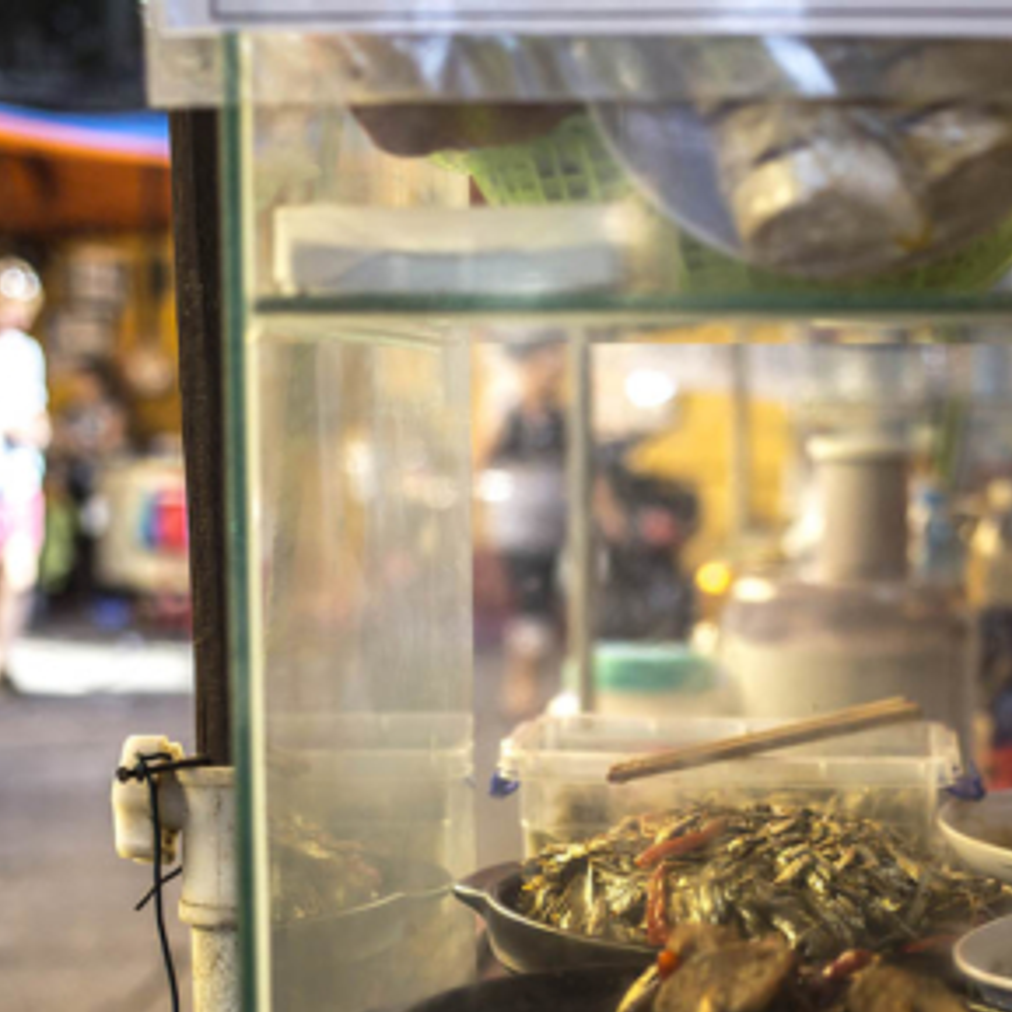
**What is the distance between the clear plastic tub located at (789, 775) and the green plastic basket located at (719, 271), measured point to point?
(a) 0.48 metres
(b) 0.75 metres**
a

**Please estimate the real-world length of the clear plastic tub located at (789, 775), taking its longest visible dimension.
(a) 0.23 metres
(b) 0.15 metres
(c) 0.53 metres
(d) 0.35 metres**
a

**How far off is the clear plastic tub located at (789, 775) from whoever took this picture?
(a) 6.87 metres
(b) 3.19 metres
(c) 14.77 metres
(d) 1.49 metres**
d

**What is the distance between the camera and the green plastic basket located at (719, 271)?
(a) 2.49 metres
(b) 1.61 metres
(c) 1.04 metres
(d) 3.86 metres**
c

